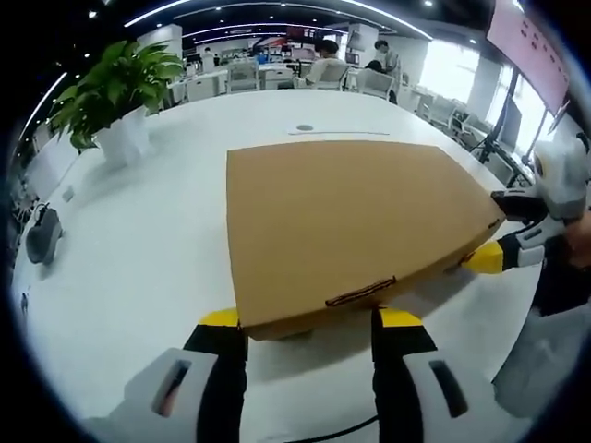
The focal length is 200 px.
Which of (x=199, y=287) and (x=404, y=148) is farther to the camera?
(x=404, y=148)

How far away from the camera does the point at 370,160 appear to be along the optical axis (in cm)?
17.1

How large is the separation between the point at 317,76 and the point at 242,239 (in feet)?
7.194

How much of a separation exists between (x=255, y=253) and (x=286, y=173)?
0.069 metres

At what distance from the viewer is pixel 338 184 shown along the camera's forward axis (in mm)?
140

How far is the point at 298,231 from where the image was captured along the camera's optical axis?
10.9 centimetres

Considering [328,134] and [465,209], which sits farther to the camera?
[328,134]

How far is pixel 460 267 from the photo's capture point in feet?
0.672

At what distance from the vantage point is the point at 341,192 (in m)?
0.134

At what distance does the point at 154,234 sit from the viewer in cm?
20.0

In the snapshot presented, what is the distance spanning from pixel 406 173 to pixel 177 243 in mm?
262

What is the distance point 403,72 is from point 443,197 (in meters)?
3.452

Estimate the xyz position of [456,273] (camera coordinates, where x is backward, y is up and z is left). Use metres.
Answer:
(-0.198, -0.066, -0.200)

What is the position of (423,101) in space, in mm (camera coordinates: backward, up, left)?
(-3078, 2685, -2553)

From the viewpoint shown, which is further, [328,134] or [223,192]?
[328,134]

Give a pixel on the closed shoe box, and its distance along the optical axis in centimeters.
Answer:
[346,226], 11.5 centimeters

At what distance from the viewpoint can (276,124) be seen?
1.448 feet

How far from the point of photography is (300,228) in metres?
0.111
